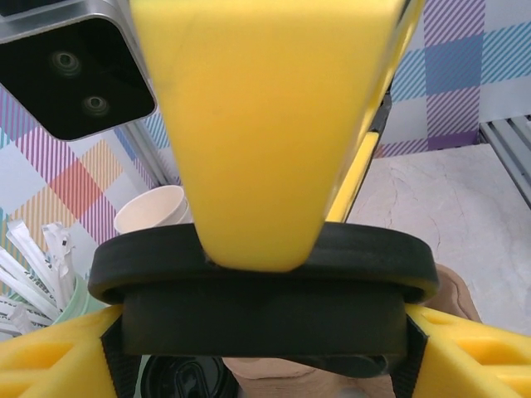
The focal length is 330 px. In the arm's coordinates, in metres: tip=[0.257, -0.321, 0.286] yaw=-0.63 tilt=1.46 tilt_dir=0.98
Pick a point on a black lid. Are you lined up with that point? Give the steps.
Black lid: at (168, 376)
Going straight down, the gripper lands: below the image
Offset right in the image ~ -0.172 m
Offset up in the image ~ 0.124 m
Image right, in the arm's axes = (cos(yaw), sin(yaw)) = (cos(-0.63), sin(-0.63)) = (0.808, -0.589)
Image up, in the arm's axes = (-sin(yaw), cos(yaw)) = (0.589, 0.808)
Move = offset right * image right + offset up * image up = -0.172 * (0.808, -0.589) + 0.124 * (0.589, 0.808) = (-0.066, 0.201) m
New position = tip + move = (0.257, -0.321) + (-0.066, 0.201) = (0.191, -0.120) m
Distance to move = sqrt((-0.066)**2 + 0.201**2) = 0.212 m
Lined up (within 0.02 m)? 0.212 >= 0.02, so no
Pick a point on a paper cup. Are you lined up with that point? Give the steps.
Paper cup: at (161, 206)
Going straight down, the gripper lands: below the image
Offset right in the image ~ -0.149 m
Offset up in the image ~ 0.252 m
Image right, in the arm's axes = (cos(yaw), sin(yaw)) = (cos(-0.63), sin(-0.63)) = (0.808, -0.589)
Image up, in the arm's axes = (-sin(yaw), cos(yaw)) = (0.589, 0.808)
Move = offset right * image right + offset up * image up = -0.149 * (0.808, -0.589) + 0.252 * (0.589, 0.808) = (0.028, 0.291) m
New position = tip + move = (0.257, -0.321) + (0.028, 0.291) = (0.285, -0.030) m
Distance to move = sqrt(0.028**2 + 0.291**2) = 0.292 m
Lined up (within 0.02 m)? 0.292 >= 0.02, so no
